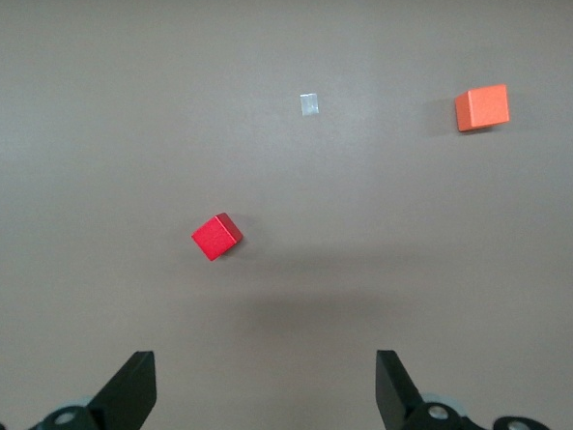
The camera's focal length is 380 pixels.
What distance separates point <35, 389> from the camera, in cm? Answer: Maybe 63.3 centimetres.
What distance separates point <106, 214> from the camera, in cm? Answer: Maybe 59.3 centimetres.
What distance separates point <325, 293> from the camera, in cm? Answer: Maybe 58.0 centimetres.
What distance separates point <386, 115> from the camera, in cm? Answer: Maybe 54.6 centimetres.
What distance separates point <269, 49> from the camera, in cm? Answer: Maybe 54.9 centimetres.
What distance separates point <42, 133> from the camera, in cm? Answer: Maybe 58.7 centimetres.
